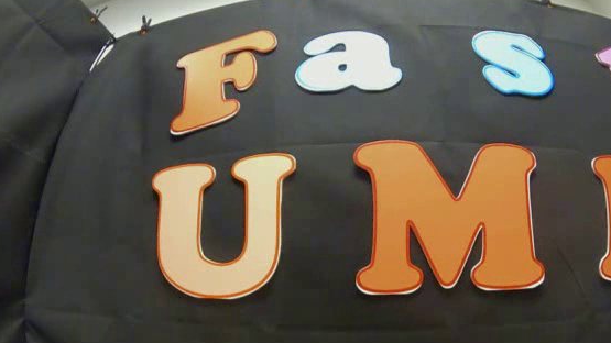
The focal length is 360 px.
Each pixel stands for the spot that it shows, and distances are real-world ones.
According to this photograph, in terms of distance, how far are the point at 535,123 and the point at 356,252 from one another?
0.51 metres

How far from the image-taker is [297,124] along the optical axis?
76.3 cm

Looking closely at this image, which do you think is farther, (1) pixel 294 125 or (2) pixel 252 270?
(1) pixel 294 125

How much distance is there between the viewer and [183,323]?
614 mm

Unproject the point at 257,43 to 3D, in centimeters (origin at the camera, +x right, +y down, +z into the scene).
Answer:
(-12.5, -39.5, 88.0)

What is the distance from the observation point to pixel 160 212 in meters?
0.72

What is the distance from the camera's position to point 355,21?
0.88 meters

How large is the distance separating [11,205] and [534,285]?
1.11 m

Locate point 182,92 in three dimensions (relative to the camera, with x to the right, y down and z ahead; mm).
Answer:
(-310, -244, 855)

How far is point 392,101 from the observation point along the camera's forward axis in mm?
759

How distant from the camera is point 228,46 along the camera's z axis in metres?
0.90

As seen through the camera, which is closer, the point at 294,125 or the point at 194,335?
the point at 194,335

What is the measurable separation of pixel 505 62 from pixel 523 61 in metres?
0.05

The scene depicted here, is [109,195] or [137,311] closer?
[137,311]

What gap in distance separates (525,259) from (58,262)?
0.98 metres

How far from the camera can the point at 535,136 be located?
63.6cm

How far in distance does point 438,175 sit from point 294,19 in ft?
2.05

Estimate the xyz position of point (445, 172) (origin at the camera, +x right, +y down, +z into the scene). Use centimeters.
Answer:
(27.4, -0.9, 66.0)

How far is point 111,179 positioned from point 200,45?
0.48 metres

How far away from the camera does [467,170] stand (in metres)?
0.65

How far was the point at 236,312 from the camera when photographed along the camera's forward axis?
0.61 m
